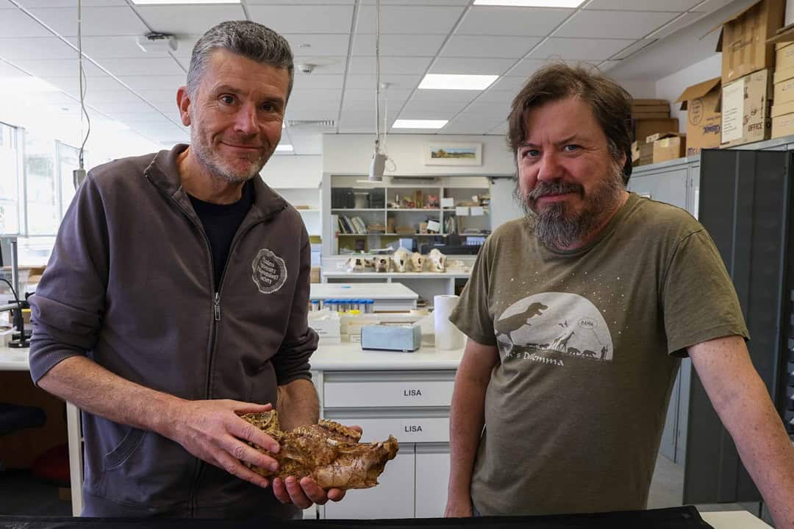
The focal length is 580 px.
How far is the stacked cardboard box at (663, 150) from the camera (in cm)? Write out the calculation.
Edges: (641, 150), (685, 145)
True size ≈ 33.4 cm
Size in pixels = sqrt((685 - 641)^2 + (150 - 145)^2) = 44 px
Depth = focal length * true size / size in pixels = 580 * 33.4 / 44 = 440.3 cm
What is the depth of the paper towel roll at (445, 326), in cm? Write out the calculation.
Edges: (445, 295), (449, 350)
True size ≈ 26.3 cm
Size in pixels = sqrt((449 - 445)^2 + (350 - 295)^2) = 55 px
Depth = focal length * true size / size in pixels = 580 * 26.3 / 55 = 277.3 cm
